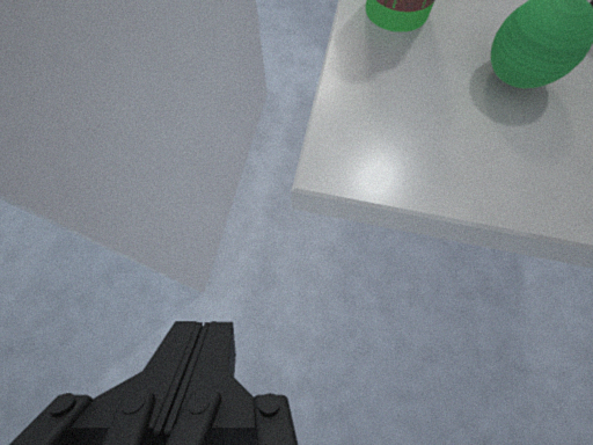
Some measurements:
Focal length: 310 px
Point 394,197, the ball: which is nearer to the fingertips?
The hand is nearer to either point 394,197 or the ball, and that one is point 394,197.
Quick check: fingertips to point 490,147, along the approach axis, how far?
The fingertips would draw even with point 490,147 after a forward move of 11.9 centimeters.
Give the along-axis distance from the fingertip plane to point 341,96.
Along the tool axis, point 341,96 sits beyond the tool tip by 14.9 centimeters.
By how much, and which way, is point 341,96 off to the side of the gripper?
For the fingers to line up with point 341,96, the hand should shift 5.9 centimeters right.
